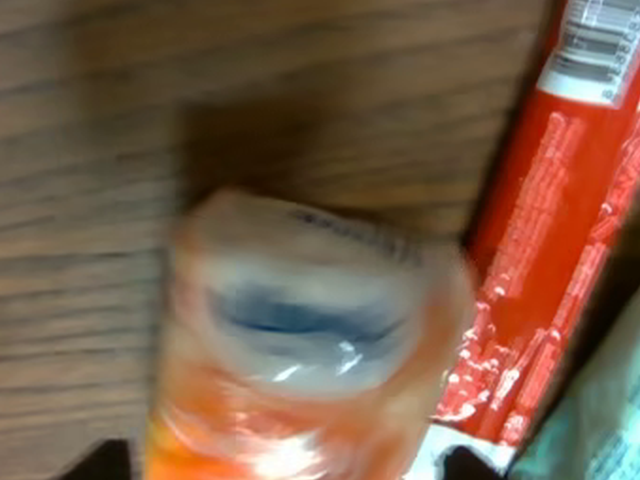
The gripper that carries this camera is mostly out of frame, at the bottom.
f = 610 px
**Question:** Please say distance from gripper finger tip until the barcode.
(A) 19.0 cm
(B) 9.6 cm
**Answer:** B

